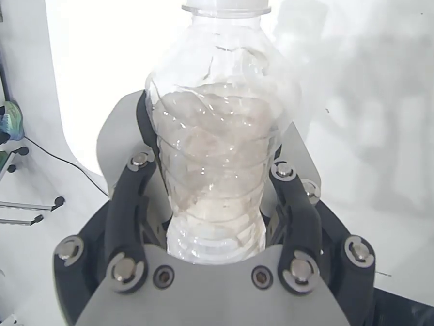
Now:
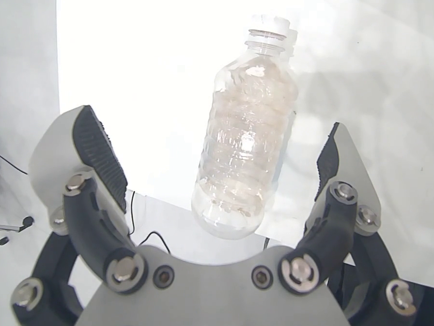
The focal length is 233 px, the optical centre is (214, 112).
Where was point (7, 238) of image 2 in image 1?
[41, 216]
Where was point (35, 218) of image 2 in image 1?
[66, 197]
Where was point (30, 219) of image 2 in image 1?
[61, 199]
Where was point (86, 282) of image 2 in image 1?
hidden
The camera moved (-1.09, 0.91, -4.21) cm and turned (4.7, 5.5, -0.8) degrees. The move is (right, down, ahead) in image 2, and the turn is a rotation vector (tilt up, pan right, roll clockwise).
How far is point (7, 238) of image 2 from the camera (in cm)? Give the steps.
Same point in image 1: (41, 216)
Lens distortion: too large to triangulate
Estimated depth: about 150.7 cm
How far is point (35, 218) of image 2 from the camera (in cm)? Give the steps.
Same point in image 1: (66, 197)
Lens distortion: too large to triangulate
Estimated depth: about 136.6 cm
